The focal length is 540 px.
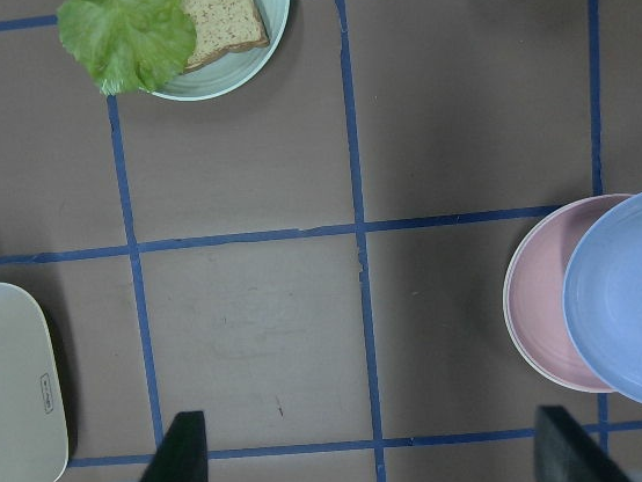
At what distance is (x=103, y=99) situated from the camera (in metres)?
0.552

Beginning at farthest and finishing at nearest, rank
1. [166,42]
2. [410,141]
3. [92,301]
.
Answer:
[92,301]
[410,141]
[166,42]

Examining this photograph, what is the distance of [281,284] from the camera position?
0.573 metres

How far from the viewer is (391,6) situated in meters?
0.523

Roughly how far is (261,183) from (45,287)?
26.3cm

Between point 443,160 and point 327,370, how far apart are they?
0.254m

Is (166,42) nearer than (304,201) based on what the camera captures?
Yes

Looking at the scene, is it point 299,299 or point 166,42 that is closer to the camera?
point 166,42

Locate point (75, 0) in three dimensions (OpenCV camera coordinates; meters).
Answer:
(-0.228, -0.224, 0.495)

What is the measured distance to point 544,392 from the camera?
0.577 metres

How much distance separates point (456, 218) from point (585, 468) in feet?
1.472

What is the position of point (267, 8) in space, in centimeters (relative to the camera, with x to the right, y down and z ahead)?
(-5.3, -22.8, 52.3)

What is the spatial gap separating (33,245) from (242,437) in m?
0.309

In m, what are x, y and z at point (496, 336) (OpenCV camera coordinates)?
(0.186, 0.101, 0.570)

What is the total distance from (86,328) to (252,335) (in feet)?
0.600

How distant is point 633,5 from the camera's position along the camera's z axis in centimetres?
51.1

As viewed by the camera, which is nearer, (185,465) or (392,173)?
(185,465)

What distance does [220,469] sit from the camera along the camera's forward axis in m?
0.609

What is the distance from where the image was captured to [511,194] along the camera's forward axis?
21.49 inches

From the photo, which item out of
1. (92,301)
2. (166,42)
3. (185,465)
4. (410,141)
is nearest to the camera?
(185,465)

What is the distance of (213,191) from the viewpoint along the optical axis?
562mm

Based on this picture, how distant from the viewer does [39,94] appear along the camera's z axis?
0.554 metres

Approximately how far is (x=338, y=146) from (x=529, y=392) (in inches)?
13.03
